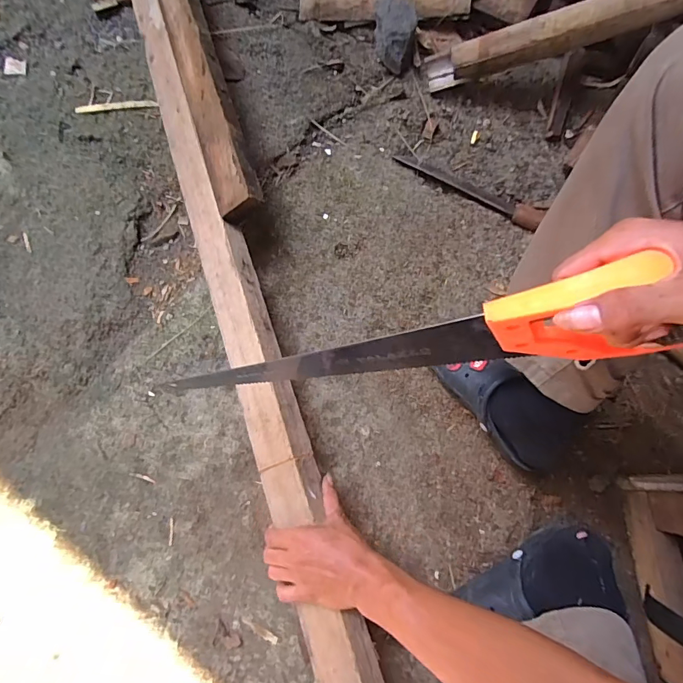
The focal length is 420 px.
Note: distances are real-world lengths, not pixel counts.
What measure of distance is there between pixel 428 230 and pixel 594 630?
57.1 cm

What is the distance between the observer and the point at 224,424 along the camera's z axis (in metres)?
0.64

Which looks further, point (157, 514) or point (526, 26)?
point (526, 26)

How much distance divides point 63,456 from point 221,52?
77.1cm

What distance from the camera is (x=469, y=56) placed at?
72.4cm

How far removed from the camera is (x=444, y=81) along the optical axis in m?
0.78

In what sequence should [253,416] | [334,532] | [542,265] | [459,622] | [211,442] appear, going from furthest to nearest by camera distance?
1. [211,442]
2. [253,416]
3. [334,532]
4. [542,265]
5. [459,622]

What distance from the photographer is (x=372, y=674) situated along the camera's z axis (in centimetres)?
46.9

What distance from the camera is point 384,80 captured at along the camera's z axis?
809mm

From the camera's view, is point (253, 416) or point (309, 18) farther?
point (309, 18)

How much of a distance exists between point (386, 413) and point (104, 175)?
2.088 feet

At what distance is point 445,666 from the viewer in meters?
0.34

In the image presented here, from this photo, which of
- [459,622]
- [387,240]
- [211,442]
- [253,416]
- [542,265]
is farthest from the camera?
[387,240]

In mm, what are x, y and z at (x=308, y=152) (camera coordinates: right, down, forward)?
(-61, -351, 775)

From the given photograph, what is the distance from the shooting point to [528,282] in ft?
1.46

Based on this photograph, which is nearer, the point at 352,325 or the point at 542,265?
the point at 542,265

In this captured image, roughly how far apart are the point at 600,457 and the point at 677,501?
0.11m

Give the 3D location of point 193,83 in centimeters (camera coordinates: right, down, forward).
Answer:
(-23.5, -41.2, 66.2)

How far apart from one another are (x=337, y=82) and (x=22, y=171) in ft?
1.93

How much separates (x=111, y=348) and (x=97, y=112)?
17.66 inches

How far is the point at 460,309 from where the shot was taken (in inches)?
27.51

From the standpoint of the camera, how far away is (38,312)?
0.66 m

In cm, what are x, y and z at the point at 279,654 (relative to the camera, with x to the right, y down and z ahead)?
(-8.1, 40.9, 56.8)
